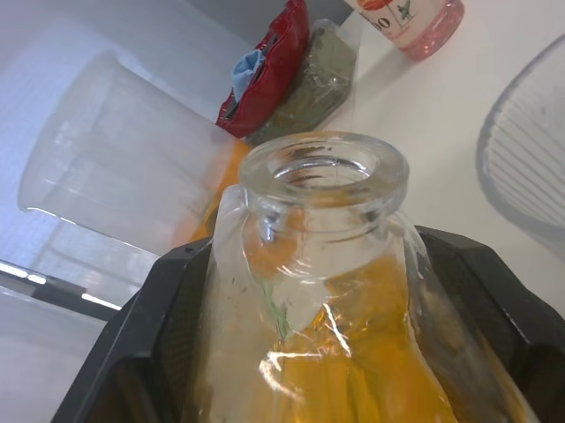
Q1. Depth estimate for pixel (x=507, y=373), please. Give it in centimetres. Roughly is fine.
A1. 6cm

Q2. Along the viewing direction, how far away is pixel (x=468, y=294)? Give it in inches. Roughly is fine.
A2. 3in

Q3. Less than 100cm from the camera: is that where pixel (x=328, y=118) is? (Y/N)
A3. Y

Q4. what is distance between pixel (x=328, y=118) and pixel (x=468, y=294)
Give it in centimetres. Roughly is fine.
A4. 40cm

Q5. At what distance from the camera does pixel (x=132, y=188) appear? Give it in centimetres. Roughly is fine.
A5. 29cm

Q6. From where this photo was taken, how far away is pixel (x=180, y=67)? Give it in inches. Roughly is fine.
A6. 34in

